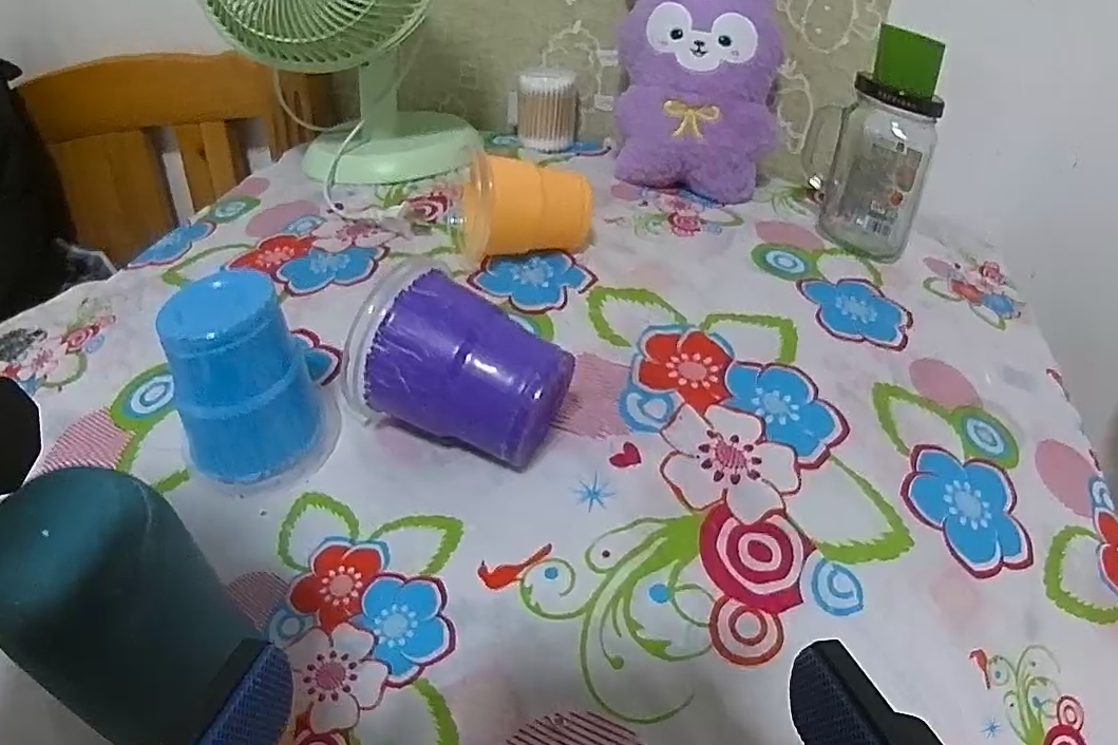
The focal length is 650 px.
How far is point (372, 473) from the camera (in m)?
0.283
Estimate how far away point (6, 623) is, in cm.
10.5
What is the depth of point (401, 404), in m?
0.267
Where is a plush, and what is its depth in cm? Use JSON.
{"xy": [700, 46], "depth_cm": 43.4}
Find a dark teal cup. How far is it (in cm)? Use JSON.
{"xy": [96, 590], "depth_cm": 11.4}
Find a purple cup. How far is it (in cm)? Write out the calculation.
Position in the image: (436, 361)
Edge pixels: (352, 325), (561, 398)
Size in the image = √((561 - 352)² + (398 - 325)²) = 221 px
Real size ≈ 9.1 cm
Depth = focal length × real size / size in the image = 650 × 9.1 / 221 = 26.8 cm
